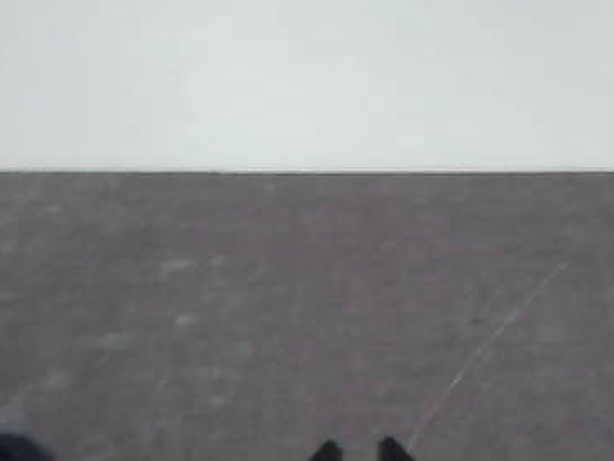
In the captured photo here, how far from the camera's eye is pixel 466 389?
0.416 metres

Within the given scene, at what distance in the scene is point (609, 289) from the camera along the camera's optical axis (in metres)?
0.528

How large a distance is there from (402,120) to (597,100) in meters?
0.185

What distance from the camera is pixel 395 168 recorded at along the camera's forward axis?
2.410ft

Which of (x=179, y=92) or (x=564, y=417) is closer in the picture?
(x=564, y=417)

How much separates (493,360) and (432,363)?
3.7cm

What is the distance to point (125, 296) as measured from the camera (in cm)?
51.1

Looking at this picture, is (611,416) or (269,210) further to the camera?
(269,210)

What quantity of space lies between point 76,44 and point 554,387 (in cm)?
49.5

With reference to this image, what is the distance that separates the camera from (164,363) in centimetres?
43.7

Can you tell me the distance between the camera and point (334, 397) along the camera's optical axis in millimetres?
409

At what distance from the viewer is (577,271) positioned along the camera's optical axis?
1.823ft

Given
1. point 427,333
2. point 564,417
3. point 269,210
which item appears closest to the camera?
point 564,417

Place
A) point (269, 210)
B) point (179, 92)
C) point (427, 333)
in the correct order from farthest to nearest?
point (179, 92)
point (269, 210)
point (427, 333)

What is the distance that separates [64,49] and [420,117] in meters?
0.319

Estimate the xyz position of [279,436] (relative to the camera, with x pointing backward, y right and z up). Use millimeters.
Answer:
(-378, -14, -104)

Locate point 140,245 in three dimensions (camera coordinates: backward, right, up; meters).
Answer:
(-0.581, -0.124, -0.012)

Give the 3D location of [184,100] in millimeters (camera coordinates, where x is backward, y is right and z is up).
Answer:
(-705, -109, 116)

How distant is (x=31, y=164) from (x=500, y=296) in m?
0.449

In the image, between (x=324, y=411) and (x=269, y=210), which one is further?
(x=269, y=210)

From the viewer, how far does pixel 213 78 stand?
698 mm

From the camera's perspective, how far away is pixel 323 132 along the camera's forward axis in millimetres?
720

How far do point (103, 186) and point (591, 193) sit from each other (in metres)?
0.446
